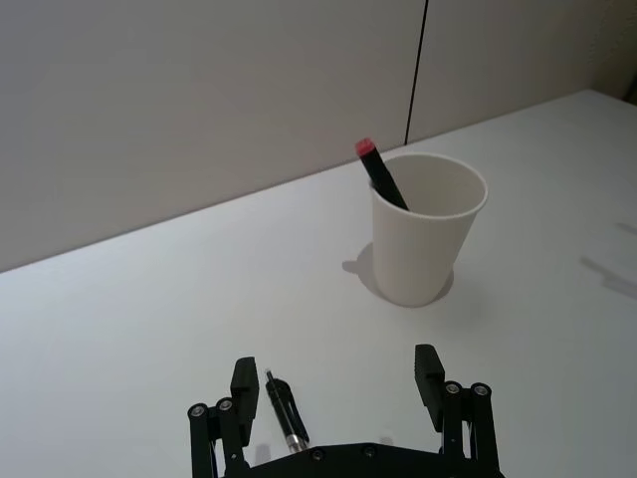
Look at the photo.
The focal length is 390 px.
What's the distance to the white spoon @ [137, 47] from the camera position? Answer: not visible
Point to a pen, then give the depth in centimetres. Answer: [286, 414], 26.4 cm
